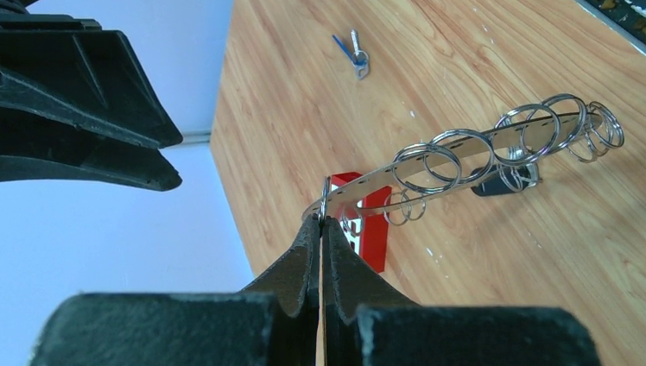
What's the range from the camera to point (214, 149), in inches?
36.5 inches

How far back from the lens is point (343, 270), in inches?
3.7 inches

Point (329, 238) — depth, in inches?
4.6 inches

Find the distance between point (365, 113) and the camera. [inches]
15.5 inches

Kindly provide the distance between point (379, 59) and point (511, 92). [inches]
5.7 inches

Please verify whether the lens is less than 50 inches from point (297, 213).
Yep

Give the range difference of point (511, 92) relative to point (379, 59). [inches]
-4.4 inches

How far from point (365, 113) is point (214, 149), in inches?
24.4 inches

